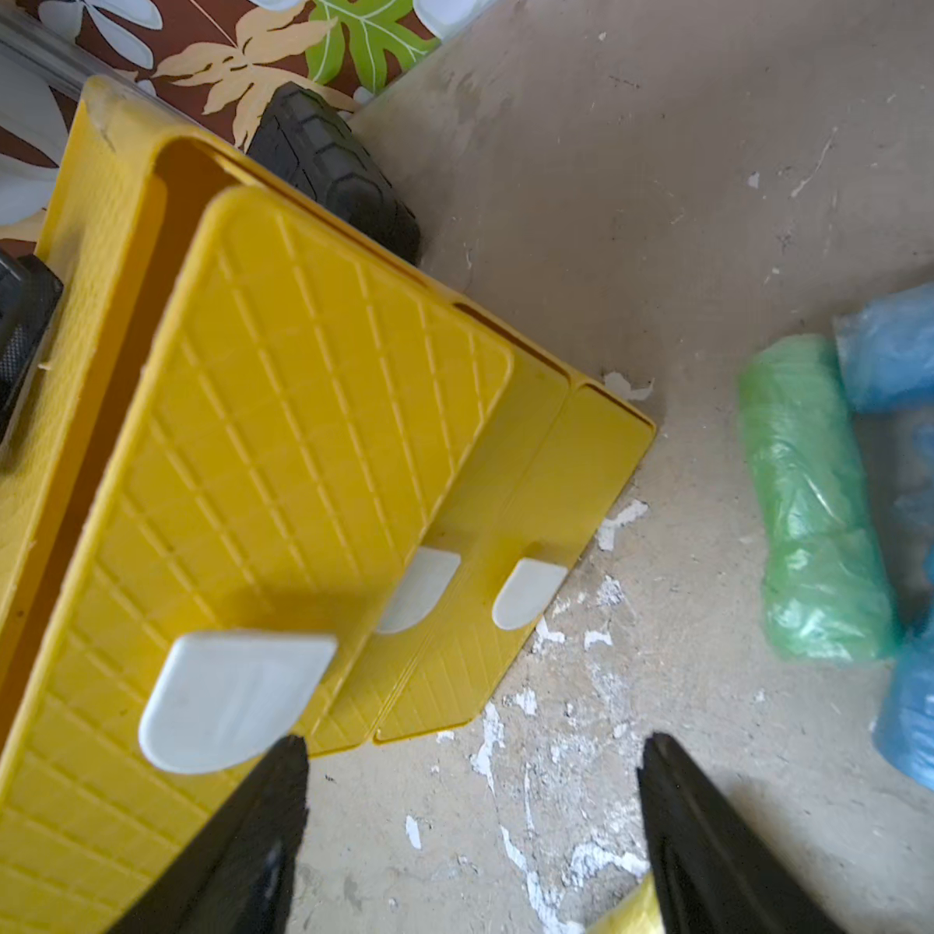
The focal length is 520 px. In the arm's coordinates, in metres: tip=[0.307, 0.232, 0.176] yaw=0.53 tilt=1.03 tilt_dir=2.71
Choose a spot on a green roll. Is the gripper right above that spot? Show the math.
Green roll: pixel (828, 598)
Spot straight below the gripper: (758, 705)
Error right in the image ≈ 0.038 m
Error up in the image ≈ 0.035 m
Image right, in the arm's axes = (cos(yaw), sin(yaw)) = (cos(0.53), sin(0.53)) = (0.863, 0.506)
Image up, in the arm's axes = (-sin(yaw), cos(yaw)) = (-0.506, 0.863)
Move = error right * image right + error up * image up = 0.038 * (0.863, 0.506) + 0.035 * (-0.506, 0.863) = (0.015, 0.049) m
Target = tip + move = (0.307, 0.232) + (0.015, 0.049) = (0.322, 0.281) m
Length of the move = sqrt(0.015^2 + 0.049^2) = 0.051 m
Lined up (within 0.02 m)? 0.051 >= 0.02, so no
